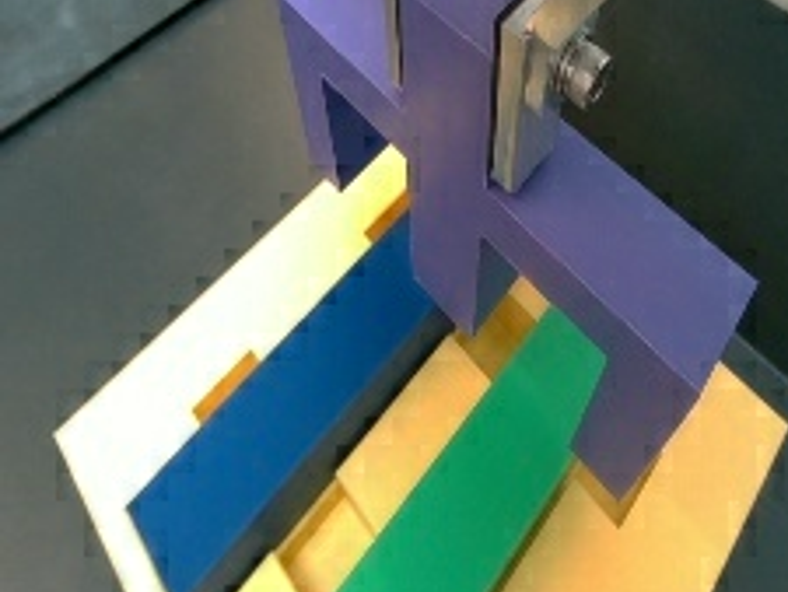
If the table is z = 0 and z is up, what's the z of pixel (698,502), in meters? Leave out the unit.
0.05
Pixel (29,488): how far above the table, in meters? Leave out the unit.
0.00
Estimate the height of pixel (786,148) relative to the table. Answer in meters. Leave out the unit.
0.09
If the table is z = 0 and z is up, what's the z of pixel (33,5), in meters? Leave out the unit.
0.04
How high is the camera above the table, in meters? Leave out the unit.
0.29
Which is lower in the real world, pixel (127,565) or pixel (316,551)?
pixel (316,551)
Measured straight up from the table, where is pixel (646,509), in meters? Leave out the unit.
0.05
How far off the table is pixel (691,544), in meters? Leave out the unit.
0.05
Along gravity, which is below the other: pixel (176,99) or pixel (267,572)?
pixel (176,99)
